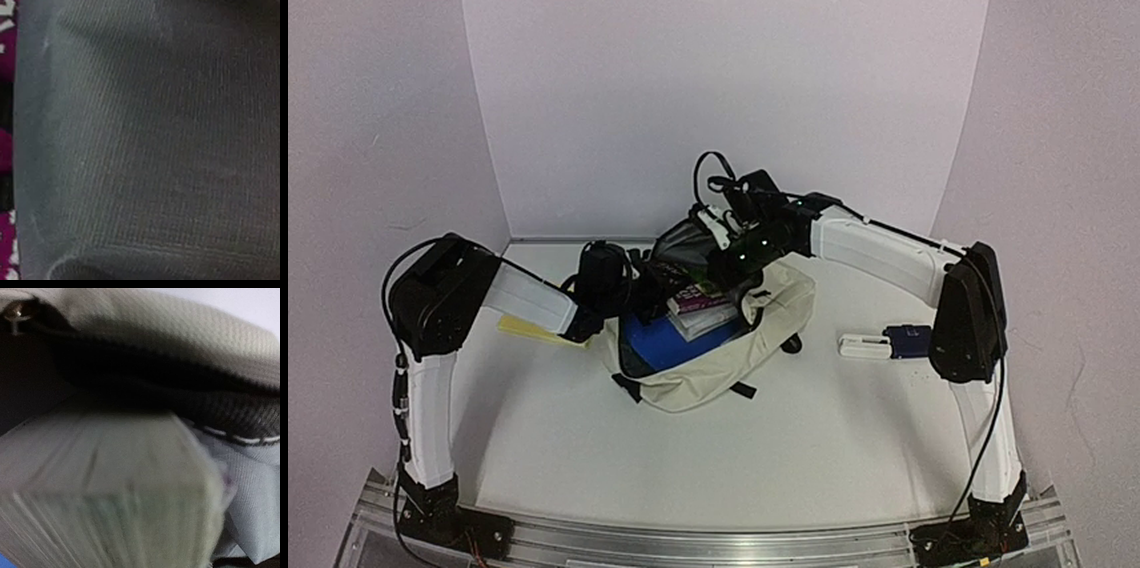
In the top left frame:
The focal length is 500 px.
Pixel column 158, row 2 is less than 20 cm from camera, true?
yep

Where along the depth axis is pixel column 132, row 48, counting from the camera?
around 12.8 cm

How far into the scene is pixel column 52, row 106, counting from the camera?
around 11.7 cm

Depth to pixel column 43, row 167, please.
around 11.3 cm

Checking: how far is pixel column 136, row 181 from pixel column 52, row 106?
around 2.7 cm

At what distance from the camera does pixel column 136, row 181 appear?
around 11.9 cm

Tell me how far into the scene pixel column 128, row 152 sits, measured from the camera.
around 12.0 cm

